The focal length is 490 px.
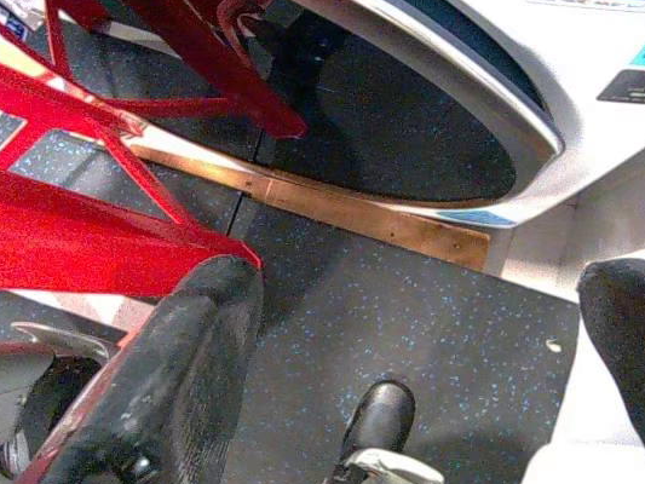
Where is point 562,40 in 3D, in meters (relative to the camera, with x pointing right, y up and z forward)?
(0.101, 0.085, 0.198)

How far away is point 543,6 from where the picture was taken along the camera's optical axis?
7.12 inches

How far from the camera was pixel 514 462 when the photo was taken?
593 mm

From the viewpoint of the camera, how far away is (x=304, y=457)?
641mm

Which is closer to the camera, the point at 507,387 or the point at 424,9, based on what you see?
the point at 424,9

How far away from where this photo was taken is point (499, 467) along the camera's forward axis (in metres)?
0.596

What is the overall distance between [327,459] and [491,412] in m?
0.219

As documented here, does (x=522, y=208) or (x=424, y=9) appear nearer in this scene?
(x=424, y=9)

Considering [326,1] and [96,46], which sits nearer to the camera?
[326,1]

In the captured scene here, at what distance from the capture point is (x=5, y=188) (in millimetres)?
328

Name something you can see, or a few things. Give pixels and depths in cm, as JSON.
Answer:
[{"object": "floor", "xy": [439, 312], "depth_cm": 62.9}]

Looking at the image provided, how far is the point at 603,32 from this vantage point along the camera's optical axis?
188 mm

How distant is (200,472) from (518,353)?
0.609 metres

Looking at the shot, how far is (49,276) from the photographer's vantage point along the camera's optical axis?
1.276ft

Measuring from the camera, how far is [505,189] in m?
0.382

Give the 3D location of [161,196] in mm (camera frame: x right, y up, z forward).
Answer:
(-201, 57, 619)

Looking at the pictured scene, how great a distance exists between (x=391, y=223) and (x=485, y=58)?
519 millimetres

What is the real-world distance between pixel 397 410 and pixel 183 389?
582 mm
